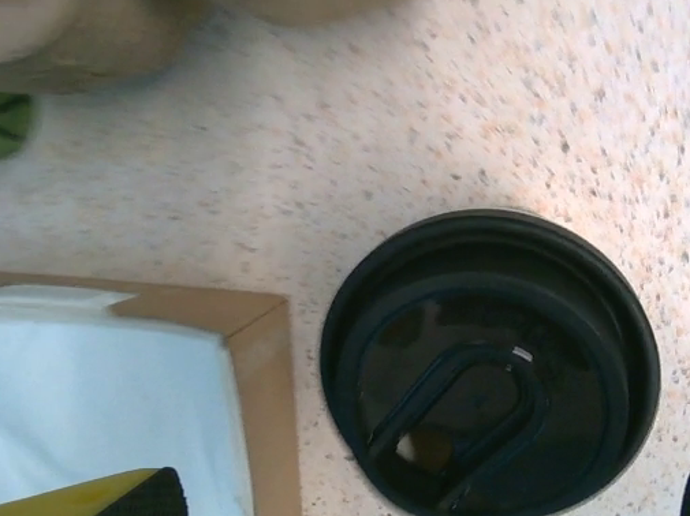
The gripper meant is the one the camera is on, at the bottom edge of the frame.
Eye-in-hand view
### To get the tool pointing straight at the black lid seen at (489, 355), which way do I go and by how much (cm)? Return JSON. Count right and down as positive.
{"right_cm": 1.3, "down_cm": -0.6}

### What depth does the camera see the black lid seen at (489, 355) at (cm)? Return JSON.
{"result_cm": 12.3}

